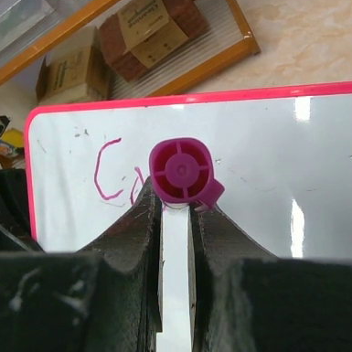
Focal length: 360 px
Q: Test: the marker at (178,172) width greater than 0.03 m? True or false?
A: False.
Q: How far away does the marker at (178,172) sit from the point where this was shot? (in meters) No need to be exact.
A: The depth is 0.10 m.
